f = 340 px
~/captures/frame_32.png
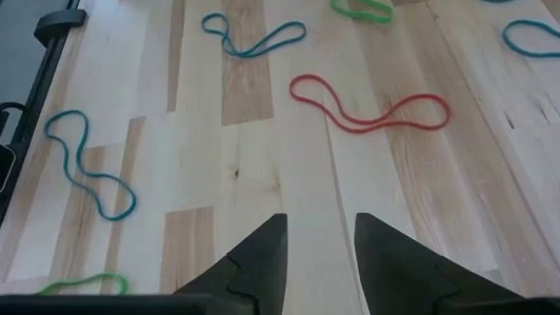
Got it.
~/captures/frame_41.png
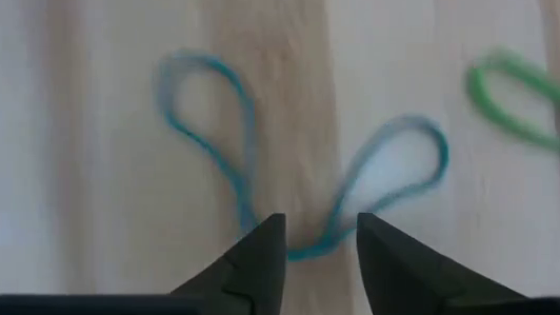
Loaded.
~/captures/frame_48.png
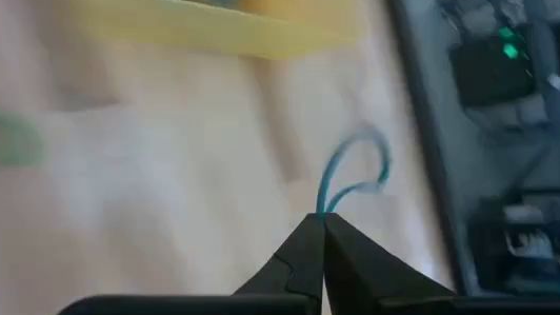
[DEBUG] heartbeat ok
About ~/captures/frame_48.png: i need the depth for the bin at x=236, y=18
19.8 centimetres.
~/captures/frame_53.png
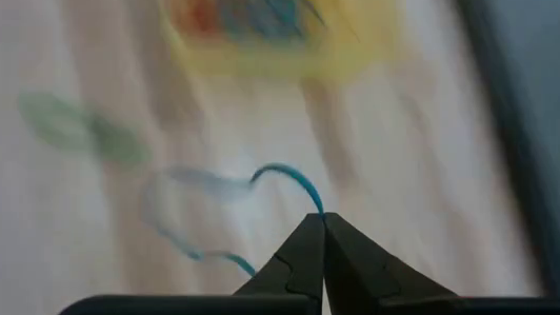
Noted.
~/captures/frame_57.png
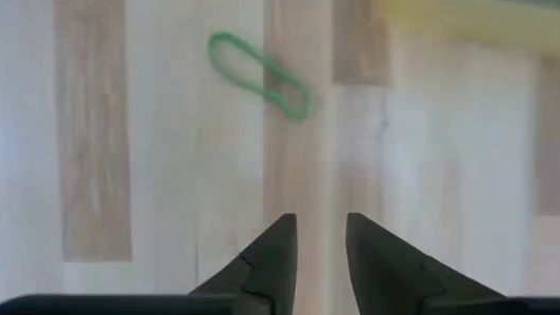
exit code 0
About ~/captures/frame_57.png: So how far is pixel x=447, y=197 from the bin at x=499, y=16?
11.7 centimetres.
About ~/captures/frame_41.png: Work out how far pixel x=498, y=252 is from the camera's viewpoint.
12.5 centimetres.
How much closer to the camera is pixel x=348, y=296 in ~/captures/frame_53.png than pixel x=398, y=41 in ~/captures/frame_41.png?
5.6 centimetres.
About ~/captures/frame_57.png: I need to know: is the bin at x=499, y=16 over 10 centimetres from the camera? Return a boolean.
True
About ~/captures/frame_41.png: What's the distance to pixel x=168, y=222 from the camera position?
12.1 centimetres.
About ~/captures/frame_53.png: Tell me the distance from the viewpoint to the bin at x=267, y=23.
31.2 centimetres.
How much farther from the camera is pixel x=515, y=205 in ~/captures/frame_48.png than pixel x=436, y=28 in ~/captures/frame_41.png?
211.3 centimetres.
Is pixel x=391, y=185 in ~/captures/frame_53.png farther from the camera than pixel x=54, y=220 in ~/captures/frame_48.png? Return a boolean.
True
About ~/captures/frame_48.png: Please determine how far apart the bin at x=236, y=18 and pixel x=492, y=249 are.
231.0 centimetres.
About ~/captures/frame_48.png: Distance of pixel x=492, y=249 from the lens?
199.5 centimetres.
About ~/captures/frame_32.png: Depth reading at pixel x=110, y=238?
26.2 centimetres.
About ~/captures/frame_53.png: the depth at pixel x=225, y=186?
27.5 centimetres.
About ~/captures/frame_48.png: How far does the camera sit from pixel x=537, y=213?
208.6 centimetres.
